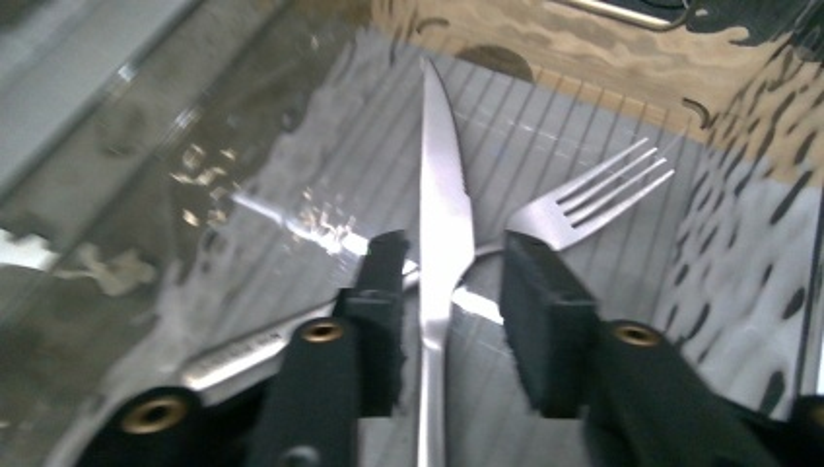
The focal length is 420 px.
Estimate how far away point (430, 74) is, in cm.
20.8
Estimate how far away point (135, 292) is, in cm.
14.6
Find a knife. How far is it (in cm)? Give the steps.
Location: (447, 240)
Endpoints: (423, 263), (470, 264)
Span in pixels = √((470 - 423)² + (264 - 263)²) = 47 px
Real span ≈ 1.8 cm
Distance = focal length · real span / span in pixels = 420 · 1.8 / 47 = 16.1 cm
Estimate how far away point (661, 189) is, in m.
0.18
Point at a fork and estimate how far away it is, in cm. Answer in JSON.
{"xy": [562, 216], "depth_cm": 17.4}
